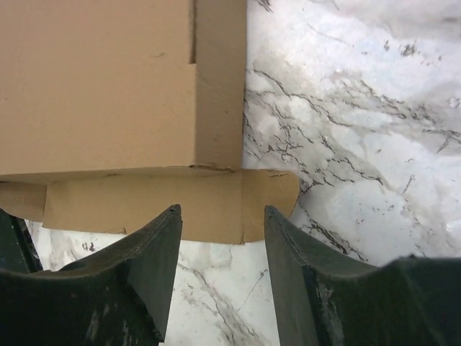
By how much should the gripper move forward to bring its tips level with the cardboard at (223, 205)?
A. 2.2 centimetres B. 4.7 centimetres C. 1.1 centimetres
B. 4.7 centimetres
